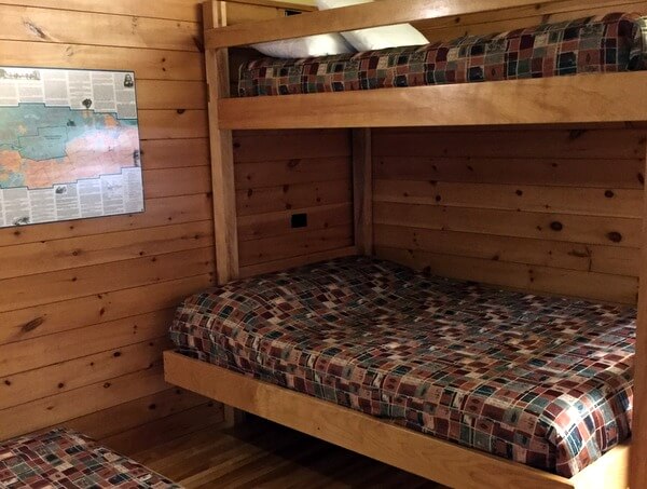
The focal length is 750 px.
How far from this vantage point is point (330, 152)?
3504 millimetres

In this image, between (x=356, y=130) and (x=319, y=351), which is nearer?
(x=319, y=351)

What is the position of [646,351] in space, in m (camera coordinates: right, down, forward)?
(0.81, 0.27, 1.87)

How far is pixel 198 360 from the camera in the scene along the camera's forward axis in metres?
2.78

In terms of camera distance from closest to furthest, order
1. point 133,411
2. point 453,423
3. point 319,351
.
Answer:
point 453,423
point 319,351
point 133,411

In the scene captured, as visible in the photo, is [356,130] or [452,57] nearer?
[452,57]

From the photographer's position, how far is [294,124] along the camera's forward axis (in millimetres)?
2637

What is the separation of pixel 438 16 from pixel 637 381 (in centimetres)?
114

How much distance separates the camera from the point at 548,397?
6.09 ft

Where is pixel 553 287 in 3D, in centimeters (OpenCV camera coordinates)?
(93, 17, 304)

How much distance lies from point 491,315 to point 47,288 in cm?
157

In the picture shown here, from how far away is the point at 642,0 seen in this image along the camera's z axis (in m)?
2.63

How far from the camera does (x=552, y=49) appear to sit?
2002 millimetres

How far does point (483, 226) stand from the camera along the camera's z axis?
10.6ft

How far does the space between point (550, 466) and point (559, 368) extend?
37 centimetres

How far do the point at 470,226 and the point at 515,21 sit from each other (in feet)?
2.85

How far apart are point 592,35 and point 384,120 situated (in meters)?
0.67

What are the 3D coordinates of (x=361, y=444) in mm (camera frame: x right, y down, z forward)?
(111, 581, 2188)

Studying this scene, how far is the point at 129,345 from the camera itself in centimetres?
286

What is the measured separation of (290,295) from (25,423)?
103 centimetres

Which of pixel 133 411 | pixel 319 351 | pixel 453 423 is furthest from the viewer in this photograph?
pixel 133 411

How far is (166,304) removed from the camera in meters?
2.95
